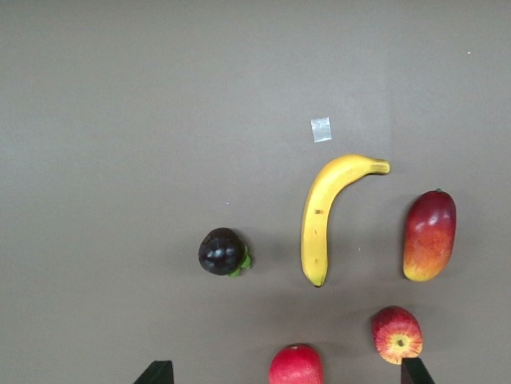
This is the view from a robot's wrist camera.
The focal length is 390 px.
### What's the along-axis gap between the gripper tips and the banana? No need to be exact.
~341 millimetres

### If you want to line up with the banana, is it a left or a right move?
right

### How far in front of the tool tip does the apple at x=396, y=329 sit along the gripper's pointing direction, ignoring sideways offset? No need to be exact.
~324 millimetres

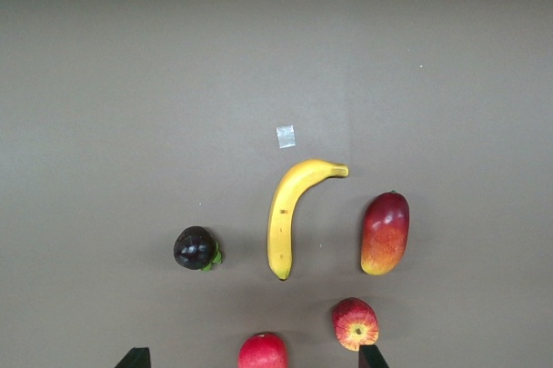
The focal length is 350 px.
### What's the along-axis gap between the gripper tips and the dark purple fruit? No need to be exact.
~321 millimetres

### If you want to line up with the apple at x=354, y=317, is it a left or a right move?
right

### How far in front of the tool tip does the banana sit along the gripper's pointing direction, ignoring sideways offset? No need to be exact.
~341 millimetres

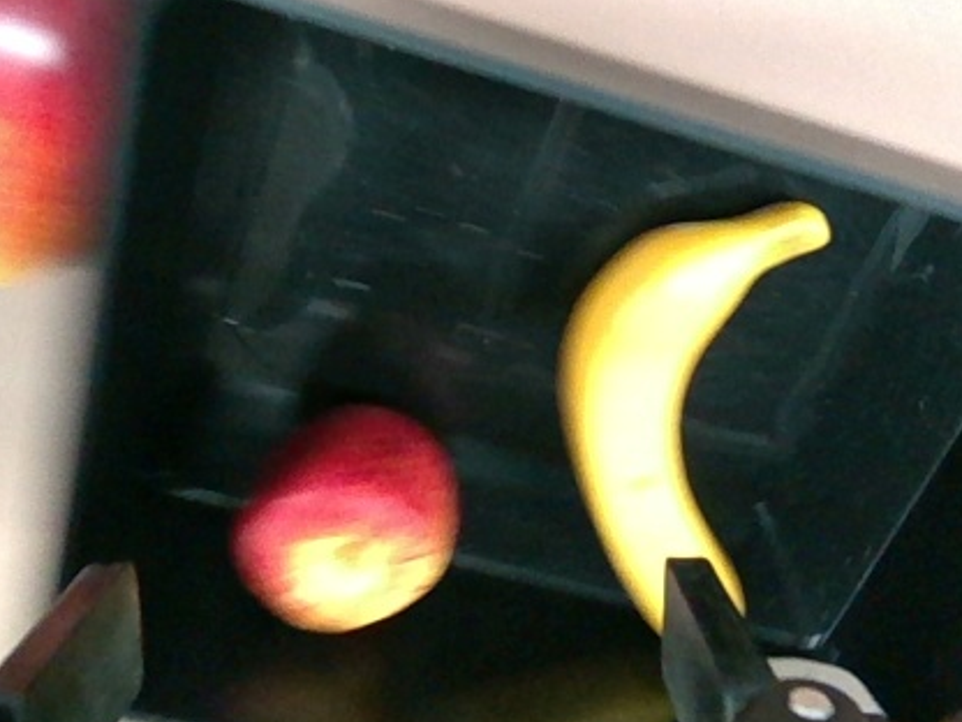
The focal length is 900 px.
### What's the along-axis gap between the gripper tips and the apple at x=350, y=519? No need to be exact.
~133 millimetres

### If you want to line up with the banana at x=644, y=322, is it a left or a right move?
right

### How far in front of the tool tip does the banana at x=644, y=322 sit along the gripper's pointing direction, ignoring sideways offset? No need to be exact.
~141 millimetres

